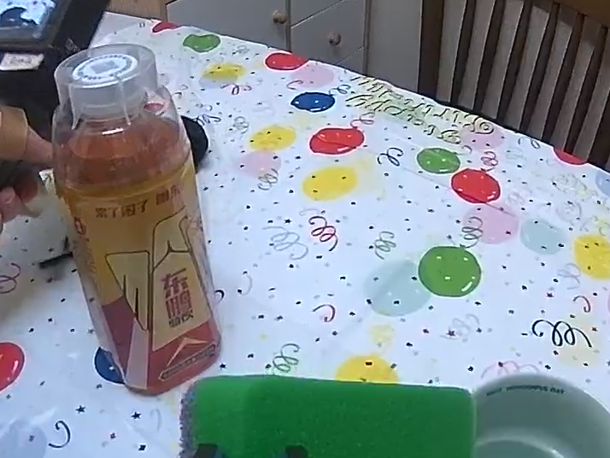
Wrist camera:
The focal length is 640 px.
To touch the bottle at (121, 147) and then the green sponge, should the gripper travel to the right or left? Right.
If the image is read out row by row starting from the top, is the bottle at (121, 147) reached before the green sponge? Yes.
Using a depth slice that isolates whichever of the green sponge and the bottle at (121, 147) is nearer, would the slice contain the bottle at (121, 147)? No.
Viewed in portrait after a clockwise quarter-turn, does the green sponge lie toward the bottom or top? Bottom.
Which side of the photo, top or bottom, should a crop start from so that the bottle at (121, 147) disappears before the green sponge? Top.
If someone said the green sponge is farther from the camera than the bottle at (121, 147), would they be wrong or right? Wrong.
